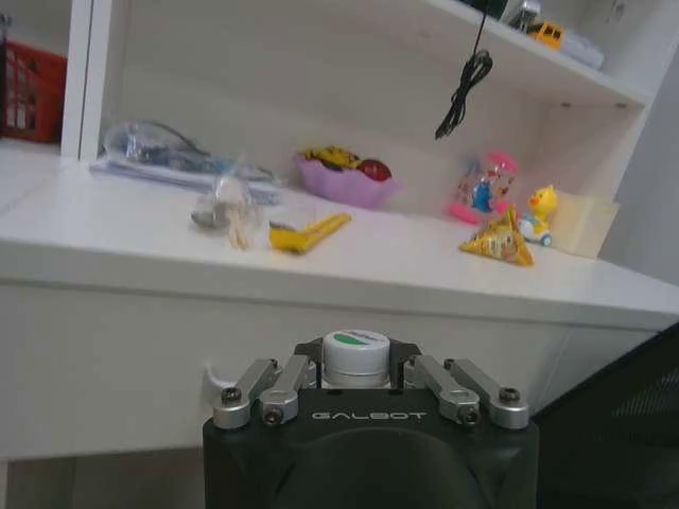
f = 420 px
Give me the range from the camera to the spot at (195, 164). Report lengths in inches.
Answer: Estimated at 21.9 in.
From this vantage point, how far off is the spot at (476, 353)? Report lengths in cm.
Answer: It's roughly 39.5 cm from the lens.
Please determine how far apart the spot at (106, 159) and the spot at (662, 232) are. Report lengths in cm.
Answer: The distance is about 123.1 cm.
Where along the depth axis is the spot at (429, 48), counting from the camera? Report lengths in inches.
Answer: Looks like 32.8 in.
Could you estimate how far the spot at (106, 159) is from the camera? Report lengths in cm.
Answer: It's about 47.7 cm away.
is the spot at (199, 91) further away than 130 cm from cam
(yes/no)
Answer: no
